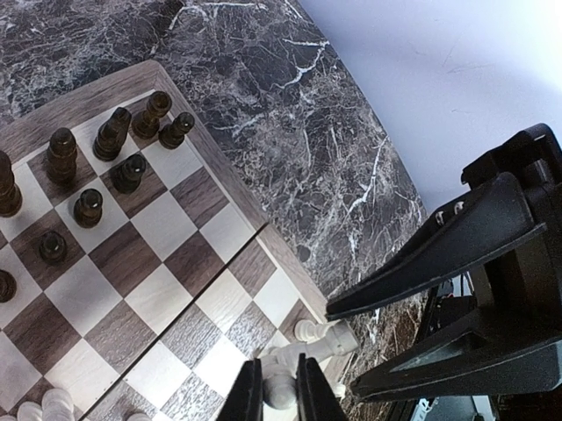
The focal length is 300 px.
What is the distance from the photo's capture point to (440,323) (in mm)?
394

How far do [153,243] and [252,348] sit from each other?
9.2cm

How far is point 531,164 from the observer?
3.12 inches

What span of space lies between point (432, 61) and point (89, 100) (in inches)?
18.72

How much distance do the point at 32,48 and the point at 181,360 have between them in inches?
9.14

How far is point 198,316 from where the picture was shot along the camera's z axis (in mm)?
165

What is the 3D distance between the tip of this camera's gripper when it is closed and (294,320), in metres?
0.12

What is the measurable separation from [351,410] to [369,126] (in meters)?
0.37

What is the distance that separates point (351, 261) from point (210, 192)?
184mm

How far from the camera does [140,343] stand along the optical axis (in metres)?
0.14

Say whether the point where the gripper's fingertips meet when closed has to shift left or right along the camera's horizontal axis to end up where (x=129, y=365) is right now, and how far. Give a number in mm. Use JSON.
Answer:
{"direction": "left", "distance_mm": 78}

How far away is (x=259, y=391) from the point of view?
2.82 inches

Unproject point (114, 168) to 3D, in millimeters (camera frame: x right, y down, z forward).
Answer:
(-89, -24, 152)

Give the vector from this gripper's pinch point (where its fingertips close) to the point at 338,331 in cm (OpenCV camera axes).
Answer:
(2.1, -1.1, 0.9)

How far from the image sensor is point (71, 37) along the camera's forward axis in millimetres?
164

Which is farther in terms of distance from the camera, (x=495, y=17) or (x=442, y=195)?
(x=442, y=195)

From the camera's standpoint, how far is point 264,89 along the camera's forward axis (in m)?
0.28

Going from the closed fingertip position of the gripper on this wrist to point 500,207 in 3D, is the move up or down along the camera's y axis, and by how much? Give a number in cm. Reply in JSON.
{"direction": "up", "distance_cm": 5.5}

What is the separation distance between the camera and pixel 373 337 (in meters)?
0.31

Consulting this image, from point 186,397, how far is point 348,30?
1.755ft

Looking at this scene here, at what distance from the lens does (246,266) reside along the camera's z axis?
0.637 ft

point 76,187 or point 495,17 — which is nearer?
point 76,187

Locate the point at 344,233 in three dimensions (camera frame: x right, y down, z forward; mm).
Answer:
(75, 23, 313)

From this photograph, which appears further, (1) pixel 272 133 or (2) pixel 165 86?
(1) pixel 272 133

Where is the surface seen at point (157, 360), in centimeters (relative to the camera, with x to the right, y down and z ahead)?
(-6.3, 8.0, 14.2)

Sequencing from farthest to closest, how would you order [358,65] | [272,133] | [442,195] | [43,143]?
[442,195], [358,65], [272,133], [43,143]

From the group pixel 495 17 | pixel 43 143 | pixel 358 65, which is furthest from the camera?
pixel 358 65
